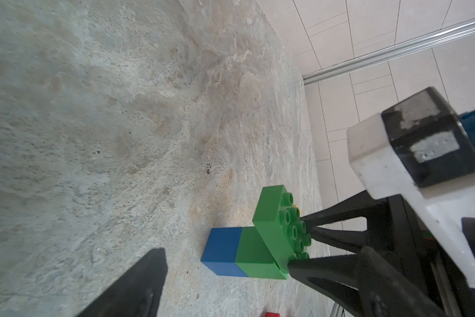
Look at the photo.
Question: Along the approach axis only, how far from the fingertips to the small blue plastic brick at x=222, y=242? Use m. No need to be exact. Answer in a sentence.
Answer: Depth-wise, along the approach, the small blue plastic brick at x=222, y=242 lies in front of the fingers by 0.08 meters.

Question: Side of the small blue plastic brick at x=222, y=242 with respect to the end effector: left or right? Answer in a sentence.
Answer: The small blue plastic brick at x=222, y=242 lies to the gripper's left.

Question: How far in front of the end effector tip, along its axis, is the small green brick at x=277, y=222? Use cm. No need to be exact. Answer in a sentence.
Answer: Measured along the approach axis, the fingertips are short of the small green brick at x=277, y=222 by 5 centimeters.

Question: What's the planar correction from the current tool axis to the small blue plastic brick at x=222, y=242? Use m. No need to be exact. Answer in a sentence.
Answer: It's 0.04 meters to the left and 0.09 meters down in the gripper's frame.

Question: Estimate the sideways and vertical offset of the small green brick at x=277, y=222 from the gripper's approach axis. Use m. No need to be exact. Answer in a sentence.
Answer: It's 0.01 meters to the right and 0.03 meters down in the gripper's frame.

